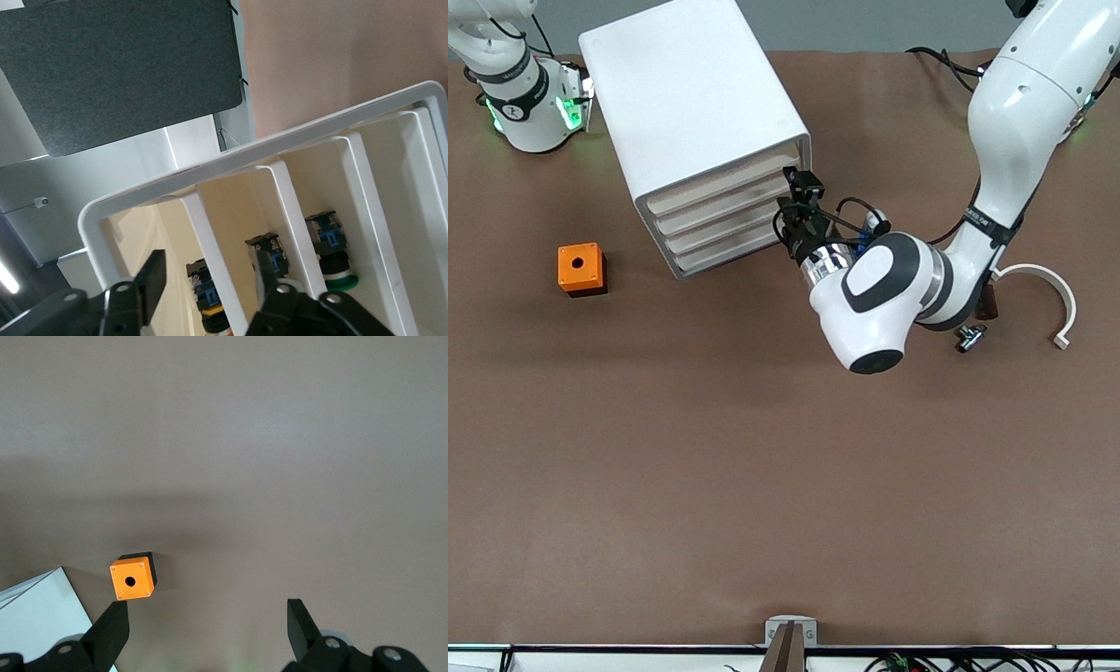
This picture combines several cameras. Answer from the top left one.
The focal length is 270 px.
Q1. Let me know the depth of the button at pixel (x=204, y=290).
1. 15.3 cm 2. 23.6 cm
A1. 2. 23.6 cm

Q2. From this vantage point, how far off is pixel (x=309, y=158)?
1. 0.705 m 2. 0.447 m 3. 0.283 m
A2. 3. 0.283 m

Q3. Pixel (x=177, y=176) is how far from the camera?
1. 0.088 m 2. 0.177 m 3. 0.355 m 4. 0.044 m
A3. 2. 0.177 m

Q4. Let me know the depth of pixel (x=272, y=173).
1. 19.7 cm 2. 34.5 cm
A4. 1. 19.7 cm

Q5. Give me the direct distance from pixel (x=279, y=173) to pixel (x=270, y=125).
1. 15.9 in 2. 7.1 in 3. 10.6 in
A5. 1. 15.9 in

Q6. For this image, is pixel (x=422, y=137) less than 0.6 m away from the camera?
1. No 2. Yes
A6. 2. Yes

